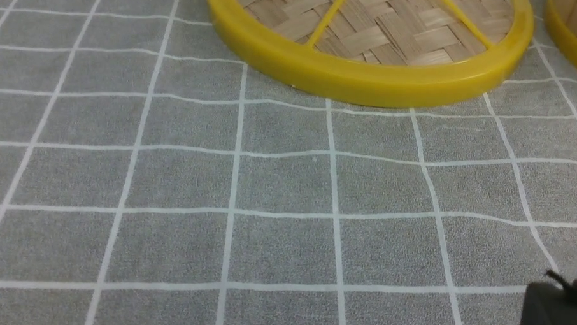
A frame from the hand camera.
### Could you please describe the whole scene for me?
A grey cloth with a grid of white lines covers the surface. At the top is part of a round woven item with a thick yellow rim, and a bit of another yellow-edged item shows at the upper right. A dark object pokes in at the lower right corner.

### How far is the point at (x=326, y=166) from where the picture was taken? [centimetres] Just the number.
28.2

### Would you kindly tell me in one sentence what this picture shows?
It shows a grey cloth with white grid lines, with a round, yellow-rimmed woven item partly visible on it.

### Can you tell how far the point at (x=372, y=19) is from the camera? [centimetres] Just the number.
33.5

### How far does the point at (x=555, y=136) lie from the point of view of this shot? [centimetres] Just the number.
30.9

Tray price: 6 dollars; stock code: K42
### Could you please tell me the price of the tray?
6 dollars

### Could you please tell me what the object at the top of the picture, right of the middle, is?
It is a round, woven, tray-like item with a yellow rim.

